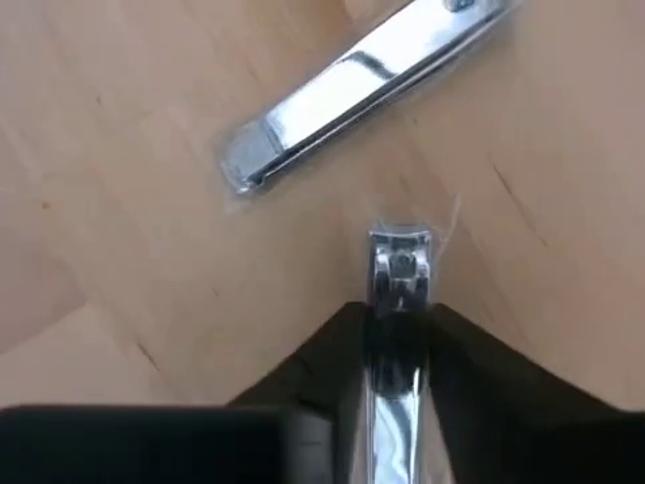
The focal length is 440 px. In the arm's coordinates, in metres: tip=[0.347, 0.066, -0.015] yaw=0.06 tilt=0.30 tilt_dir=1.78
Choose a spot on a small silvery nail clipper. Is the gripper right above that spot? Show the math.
Small silvery nail clipper: at (399, 262)
Where the gripper would land: (403, 317)
Offset right in the picture ≈ -0.002 m
Offset up in the picture ≈ 0.015 m
Picture right, in the arm's axes = (cos(yaw), sin(yaw)) = (cos(0.06), sin(0.06)) = (0.998, 0.060)
Picture up, in the arm's axes = (-sin(yaw), cos(yaw)) = (-0.060, 0.998)
Move = offset right × picture right + offset up × picture up = -0.002 × (0.998, 0.060) + 0.015 × (-0.060, 0.998) = (-0.003, 0.015) m
Goal = tip + move = (0.347, 0.066) + (-0.003, 0.015) = (0.344, 0.081) m
Length of the move = √((-0.003)² + 0.015²) = 0.015 m
Lined up (within 0.02 m)? 0.015 < 0.02, so yes
